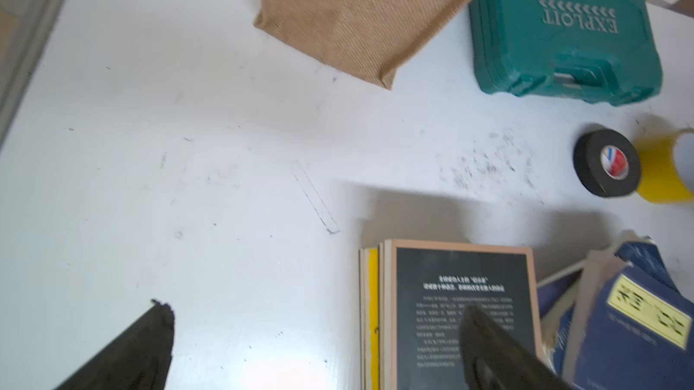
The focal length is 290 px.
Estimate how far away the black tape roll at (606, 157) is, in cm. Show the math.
Real size ≈ 8.6 cm
Edges: (602, 129), (611, 197)
Apparent size = √((611 − 602)² + (197 − 129)²) = 69 px
Distance from the camera = focal length × real size / apparent size = 290 × 8.6 / 69 = 36.1 cm
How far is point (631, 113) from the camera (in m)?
0.430
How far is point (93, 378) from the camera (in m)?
0.064
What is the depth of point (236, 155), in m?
0.318
